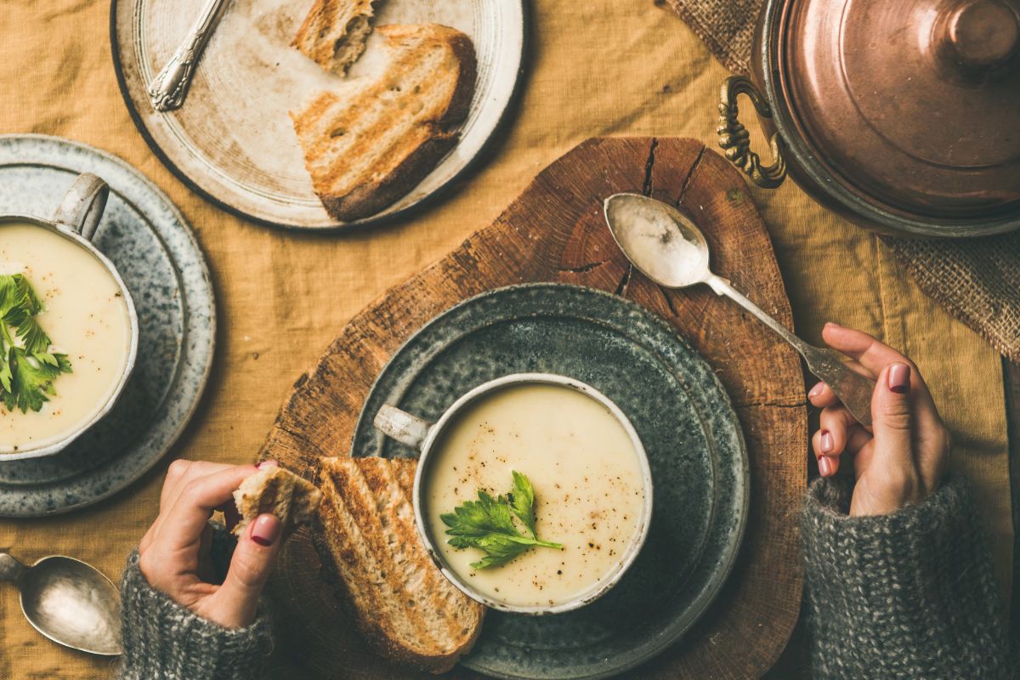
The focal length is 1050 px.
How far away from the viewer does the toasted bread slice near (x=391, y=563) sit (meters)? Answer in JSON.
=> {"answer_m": 0.580}
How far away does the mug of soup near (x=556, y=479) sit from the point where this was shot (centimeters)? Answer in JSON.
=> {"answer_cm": 53.6}
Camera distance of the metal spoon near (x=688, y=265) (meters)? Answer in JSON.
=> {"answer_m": 0.587}
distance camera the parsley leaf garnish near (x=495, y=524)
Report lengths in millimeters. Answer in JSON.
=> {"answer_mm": 530}
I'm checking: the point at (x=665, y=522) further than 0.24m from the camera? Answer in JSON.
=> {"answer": true}
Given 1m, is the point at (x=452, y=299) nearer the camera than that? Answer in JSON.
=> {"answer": true}
